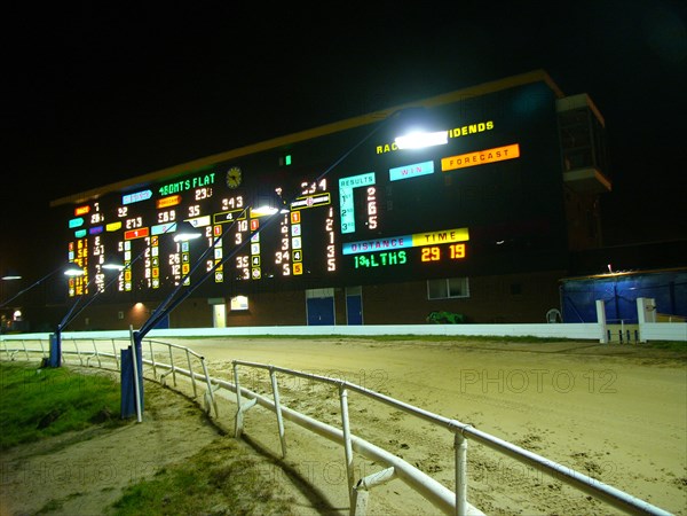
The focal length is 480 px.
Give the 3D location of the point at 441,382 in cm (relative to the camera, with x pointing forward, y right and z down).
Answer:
(998, 204, 258)

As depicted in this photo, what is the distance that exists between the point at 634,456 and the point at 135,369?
776 centimetres

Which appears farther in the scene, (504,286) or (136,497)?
(504,286)

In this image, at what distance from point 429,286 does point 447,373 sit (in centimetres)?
1257

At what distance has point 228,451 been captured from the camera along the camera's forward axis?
5.97 m

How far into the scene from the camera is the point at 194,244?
102 feet

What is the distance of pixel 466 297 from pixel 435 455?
17.6 metres

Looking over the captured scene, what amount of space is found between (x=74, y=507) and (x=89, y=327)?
3614cm

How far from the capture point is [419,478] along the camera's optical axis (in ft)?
10.0

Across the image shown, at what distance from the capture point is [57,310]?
43094 millimetres

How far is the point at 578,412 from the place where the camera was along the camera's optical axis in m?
7.25

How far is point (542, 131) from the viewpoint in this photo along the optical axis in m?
21.2

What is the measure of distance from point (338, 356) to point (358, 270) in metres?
10.4

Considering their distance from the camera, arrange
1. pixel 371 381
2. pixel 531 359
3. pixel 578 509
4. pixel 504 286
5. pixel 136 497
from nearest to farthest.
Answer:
pixel 578 509 < pixel 136 497 < pixel 371 381 < pixel 531 359 < pixel 504 286

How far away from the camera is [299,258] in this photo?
26406mm

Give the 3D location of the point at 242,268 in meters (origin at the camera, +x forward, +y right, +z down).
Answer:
(28.48, -6.01, 0.65)

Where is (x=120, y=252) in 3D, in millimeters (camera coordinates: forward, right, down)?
(34812, -16147, -374)

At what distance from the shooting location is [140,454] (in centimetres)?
655

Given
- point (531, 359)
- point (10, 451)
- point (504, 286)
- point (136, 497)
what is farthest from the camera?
point (504, 286)

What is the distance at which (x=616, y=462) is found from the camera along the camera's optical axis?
17.4ft

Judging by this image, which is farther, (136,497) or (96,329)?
(96,329)

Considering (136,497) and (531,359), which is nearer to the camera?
(136,497)

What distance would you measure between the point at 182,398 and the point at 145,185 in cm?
2922
